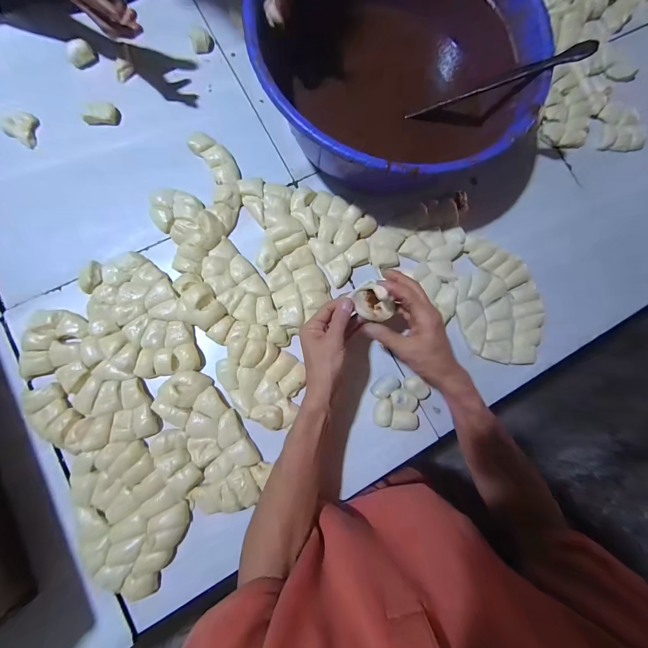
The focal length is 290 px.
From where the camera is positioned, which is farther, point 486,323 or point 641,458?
point 641,458

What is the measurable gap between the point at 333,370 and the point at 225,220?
12.29 inches

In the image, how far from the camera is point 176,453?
40.8 cm

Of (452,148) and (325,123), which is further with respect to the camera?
(325,123)

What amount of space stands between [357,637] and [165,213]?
1.848 feet

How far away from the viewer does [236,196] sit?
1.587ft

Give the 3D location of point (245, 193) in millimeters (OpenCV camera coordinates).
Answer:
(-130, -217, 480)

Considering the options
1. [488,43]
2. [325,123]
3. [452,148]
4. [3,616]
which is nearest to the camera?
[3,616]

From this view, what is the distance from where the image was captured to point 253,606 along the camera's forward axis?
274 mm

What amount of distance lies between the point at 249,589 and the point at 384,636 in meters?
0.149

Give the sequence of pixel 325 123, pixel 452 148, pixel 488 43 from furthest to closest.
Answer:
1. pixel 325 123
2. pixel 452 148
3. pixel 488 43

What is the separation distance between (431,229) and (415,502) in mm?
427

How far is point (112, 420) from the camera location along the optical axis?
1.371 feet

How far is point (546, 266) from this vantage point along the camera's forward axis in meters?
0.712

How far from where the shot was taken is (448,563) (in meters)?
0.279

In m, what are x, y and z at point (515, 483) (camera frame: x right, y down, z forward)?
(0.231, 0.193, 0.349)

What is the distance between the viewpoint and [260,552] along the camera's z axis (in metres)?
0.310

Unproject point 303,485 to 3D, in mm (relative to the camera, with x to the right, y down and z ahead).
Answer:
(-24, 192, 342)

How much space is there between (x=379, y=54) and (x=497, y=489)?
0.792m

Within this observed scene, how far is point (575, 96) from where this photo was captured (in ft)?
1.832

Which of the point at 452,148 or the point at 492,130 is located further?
the point at 452,148

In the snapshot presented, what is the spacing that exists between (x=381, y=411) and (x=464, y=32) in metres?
0.665

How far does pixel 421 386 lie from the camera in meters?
0.456
